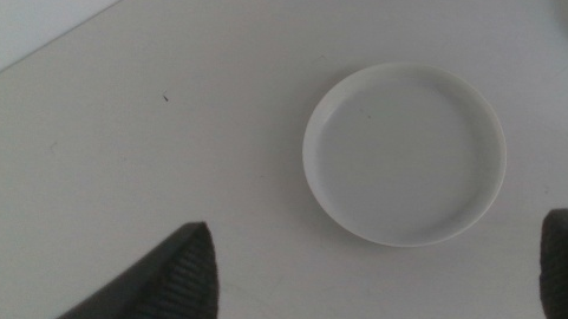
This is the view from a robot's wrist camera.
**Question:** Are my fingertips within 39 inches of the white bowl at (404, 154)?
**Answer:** Yes

